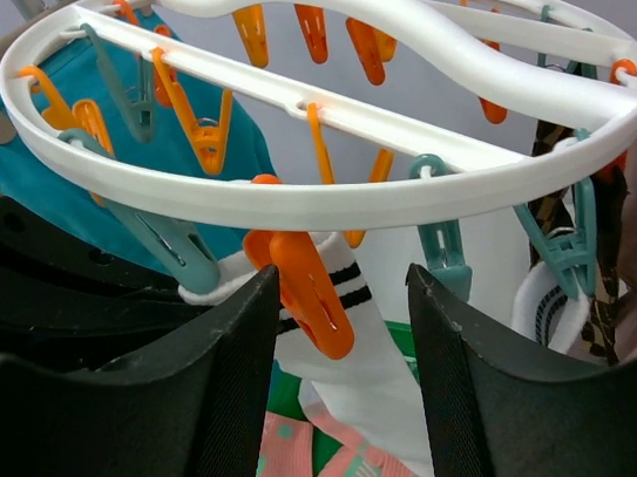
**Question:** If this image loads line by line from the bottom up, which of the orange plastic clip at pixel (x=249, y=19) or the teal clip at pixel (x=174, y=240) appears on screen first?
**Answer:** the teal clip

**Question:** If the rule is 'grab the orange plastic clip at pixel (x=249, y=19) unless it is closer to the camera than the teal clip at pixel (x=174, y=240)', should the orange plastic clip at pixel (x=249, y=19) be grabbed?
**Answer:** yes

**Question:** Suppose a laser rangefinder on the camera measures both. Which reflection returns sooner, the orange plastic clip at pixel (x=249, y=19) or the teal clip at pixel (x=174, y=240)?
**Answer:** the teal clip

